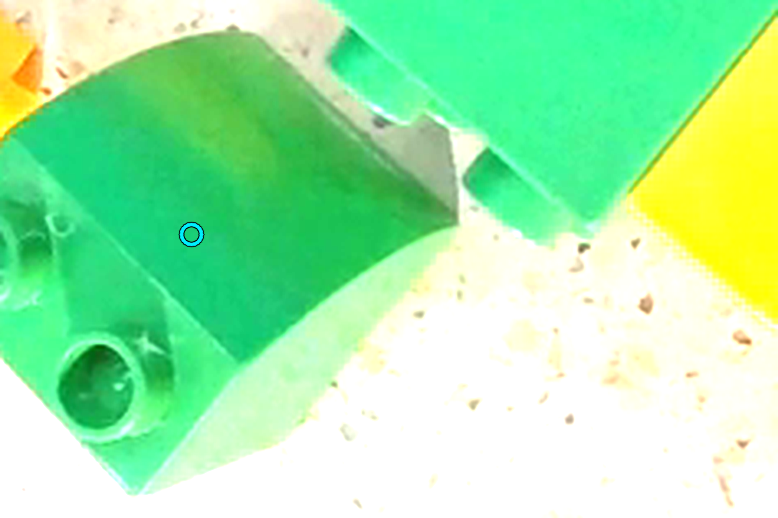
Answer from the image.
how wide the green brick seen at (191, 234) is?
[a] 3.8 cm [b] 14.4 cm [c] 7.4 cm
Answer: [a]
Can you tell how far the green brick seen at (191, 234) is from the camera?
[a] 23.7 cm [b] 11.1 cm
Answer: [b]
